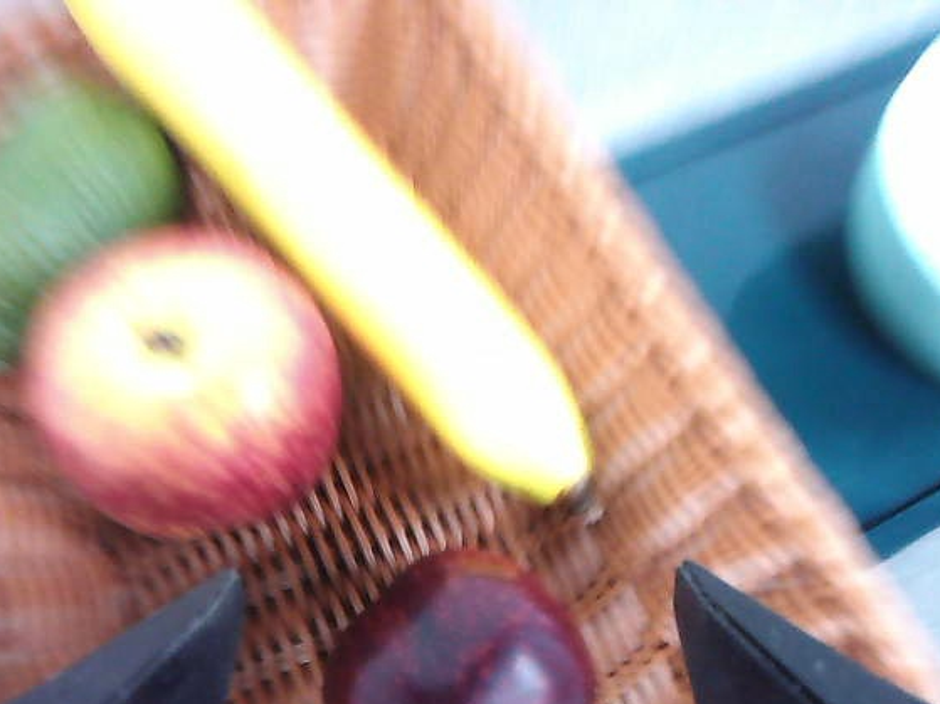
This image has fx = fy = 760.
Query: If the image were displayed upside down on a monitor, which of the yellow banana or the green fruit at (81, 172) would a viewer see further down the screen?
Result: The yellow banana.
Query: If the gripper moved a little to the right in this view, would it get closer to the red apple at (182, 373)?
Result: No.
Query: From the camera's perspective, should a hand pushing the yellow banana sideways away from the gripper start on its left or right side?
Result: Right.
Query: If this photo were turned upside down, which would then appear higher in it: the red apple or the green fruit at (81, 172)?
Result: The red apple.
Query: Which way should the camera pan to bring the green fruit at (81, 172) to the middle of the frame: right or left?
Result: Left.
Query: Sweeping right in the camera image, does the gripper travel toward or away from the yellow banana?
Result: Away from.
